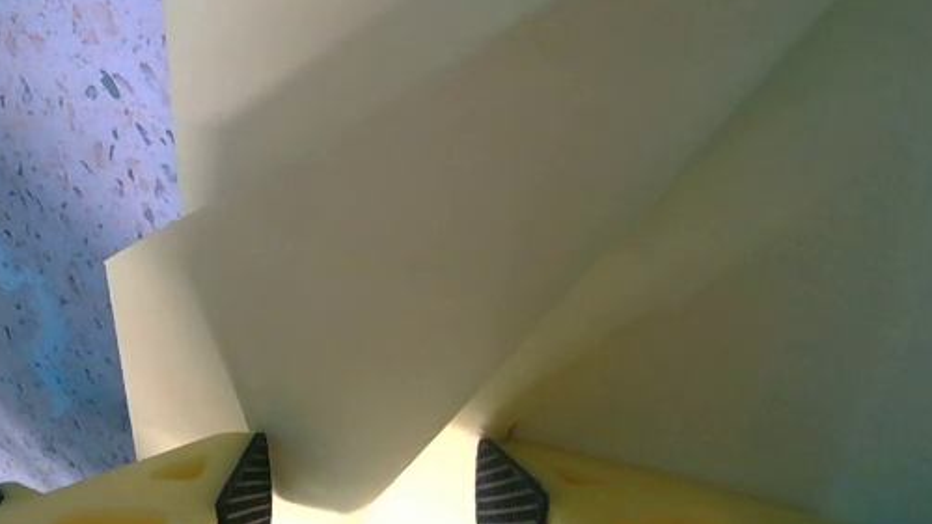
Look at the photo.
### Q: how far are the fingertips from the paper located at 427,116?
1.8 inches

